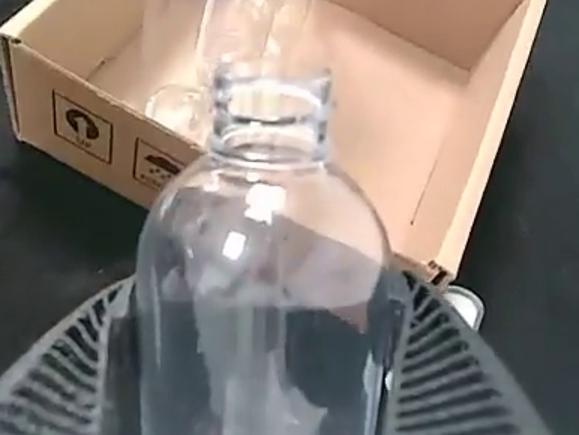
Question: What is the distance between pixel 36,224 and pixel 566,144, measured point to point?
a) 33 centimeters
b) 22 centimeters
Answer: b

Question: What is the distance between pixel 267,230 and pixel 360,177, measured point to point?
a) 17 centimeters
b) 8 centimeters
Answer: a

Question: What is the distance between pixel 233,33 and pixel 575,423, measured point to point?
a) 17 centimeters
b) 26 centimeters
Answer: a

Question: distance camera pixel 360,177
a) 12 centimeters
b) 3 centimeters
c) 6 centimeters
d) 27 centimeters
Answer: d

